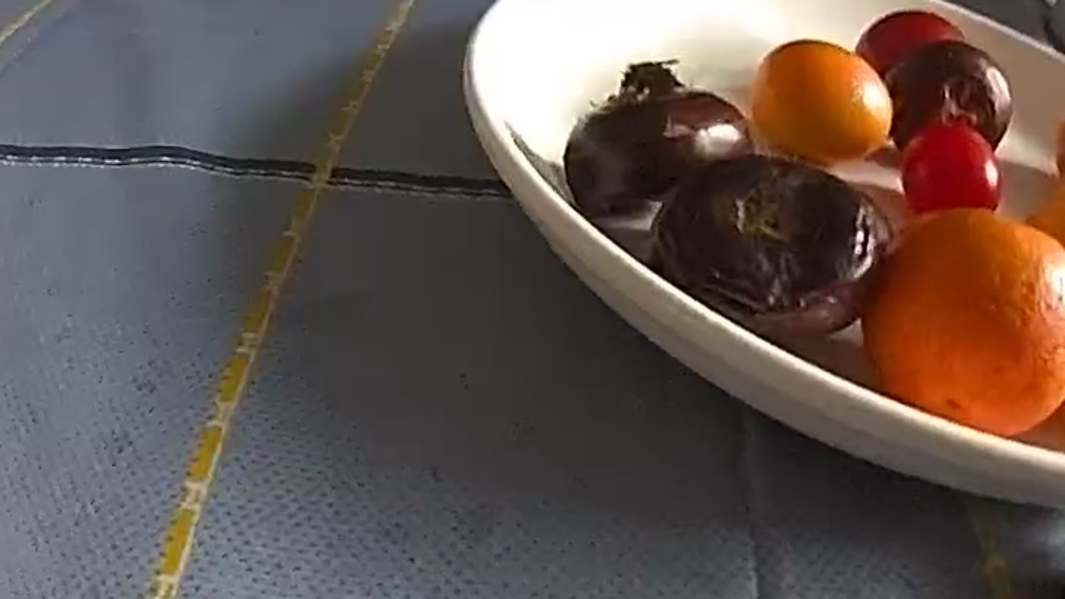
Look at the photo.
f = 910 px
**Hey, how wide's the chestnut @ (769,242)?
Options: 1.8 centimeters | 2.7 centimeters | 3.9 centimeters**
3.9 centimeters

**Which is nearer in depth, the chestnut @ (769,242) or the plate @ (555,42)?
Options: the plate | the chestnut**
the chestnut

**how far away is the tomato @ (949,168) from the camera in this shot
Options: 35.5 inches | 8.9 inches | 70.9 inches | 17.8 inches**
8.9 inches

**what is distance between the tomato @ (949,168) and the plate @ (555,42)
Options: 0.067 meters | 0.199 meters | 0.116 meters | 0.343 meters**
0.116 meters

